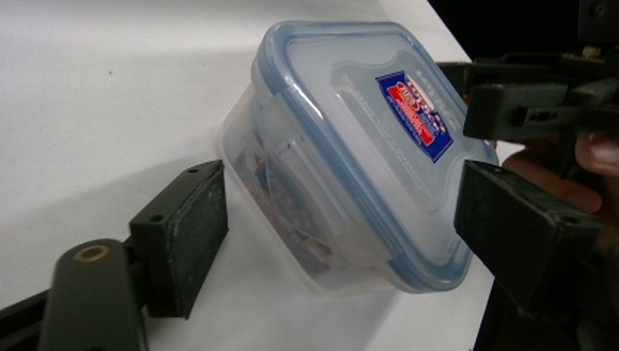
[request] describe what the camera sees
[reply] A clear plastic container with a blue-edged lid sits tilted on a white surface between dark gripper jaws, with part of a hand at the right edge.
[request] Straight-line distance, the surface at (x=83, y=84) to the surface at (x=526, y=190)?
[reply] Around 13.2 cm, point to point.
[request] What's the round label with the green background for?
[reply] The label in view isn't round or green; it's a roughly rectangular blue and red one.
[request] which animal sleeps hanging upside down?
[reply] Bats usually sleep hanging upside down.
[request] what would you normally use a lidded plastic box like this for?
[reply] It's normally used to store food or keep small items together.
[request] Tell me how far into the scene the surface at (x=191, y=201) sits, measured from the camera.
[reply] I'd say 7.4 cm.
[request] In this picture, how far from the camera is the container at (x=351, y=146)?
[reply] About 8.6 cm from the camera.
[request] Quick one: depth of the surface at (x=365, y=160)?
[reply] Around 8.8 cm.
